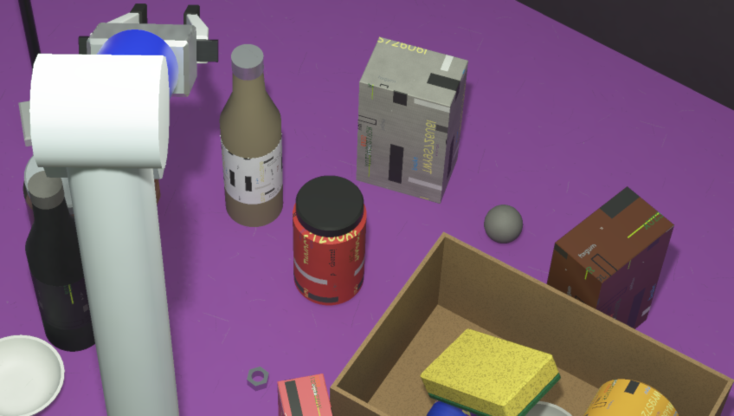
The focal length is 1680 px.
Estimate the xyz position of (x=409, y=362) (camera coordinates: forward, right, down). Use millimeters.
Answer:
(1640, 42, 150)

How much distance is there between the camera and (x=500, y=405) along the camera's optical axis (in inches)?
58.26

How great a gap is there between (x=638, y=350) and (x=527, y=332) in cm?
12.5

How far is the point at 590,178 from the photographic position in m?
1.782

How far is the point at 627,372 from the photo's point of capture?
1579 mm

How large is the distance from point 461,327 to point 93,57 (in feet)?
2.339

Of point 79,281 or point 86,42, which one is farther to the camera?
point 79,281

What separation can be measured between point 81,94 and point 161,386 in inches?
12.02

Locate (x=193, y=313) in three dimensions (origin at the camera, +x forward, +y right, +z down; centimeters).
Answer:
(167.0, -17.2, 10.4)

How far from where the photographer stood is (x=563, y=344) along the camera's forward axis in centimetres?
160.5

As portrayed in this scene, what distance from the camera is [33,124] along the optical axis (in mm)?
1015

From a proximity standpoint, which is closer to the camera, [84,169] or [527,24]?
[84,169]

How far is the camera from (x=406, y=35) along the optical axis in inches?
74.61

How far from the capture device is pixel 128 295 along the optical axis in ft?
3.772

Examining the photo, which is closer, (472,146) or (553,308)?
(553,308)

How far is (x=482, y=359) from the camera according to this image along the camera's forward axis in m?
1.540

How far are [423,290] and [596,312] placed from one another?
170 mm
